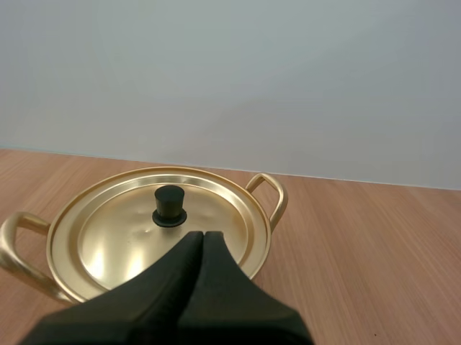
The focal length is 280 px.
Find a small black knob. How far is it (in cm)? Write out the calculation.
Position in the image: (171, 206)
Opposite edges: (165, 185), (170, 227)
Apparent size = sqrt((170 - 165)^2 + (227 - 185)^2) = 42 px
Physical size ≈ 3.2 cm
Distance from the camera = focal length * physical size / apparent size = 280 * 3.2 / 42 = 21.3 cm
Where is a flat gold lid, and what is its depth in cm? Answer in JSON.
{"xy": [115, 229], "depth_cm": 21.3}
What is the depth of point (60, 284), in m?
0.163
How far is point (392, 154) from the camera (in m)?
0.444
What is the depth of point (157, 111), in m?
0.393
